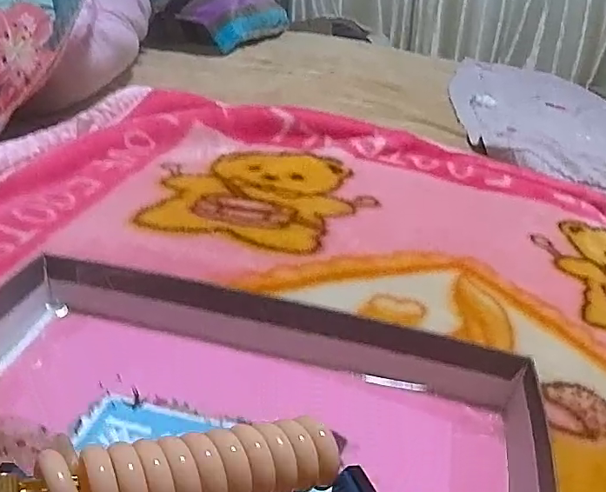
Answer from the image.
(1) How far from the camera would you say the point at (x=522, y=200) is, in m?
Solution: 0.565 m
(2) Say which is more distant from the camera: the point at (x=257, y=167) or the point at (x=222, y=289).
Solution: the point at (x=257, y=167)
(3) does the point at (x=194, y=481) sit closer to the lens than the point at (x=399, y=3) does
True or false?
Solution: true
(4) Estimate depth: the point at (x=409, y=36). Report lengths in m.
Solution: 2.500 m
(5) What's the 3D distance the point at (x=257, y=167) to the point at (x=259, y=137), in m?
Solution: 0.089 m
